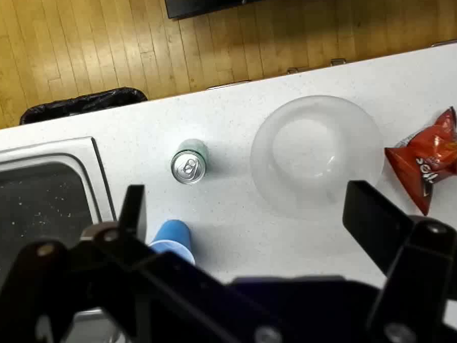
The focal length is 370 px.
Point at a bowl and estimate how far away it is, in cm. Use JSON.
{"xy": [314, 152], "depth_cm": 65.4}
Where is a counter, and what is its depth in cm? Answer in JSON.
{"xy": [229, 200], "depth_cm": 69.3}
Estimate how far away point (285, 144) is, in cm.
65.6
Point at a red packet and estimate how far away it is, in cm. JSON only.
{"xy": [439, 156], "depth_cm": 58.7}
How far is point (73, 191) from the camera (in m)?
0.728
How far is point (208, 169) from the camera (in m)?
0.682
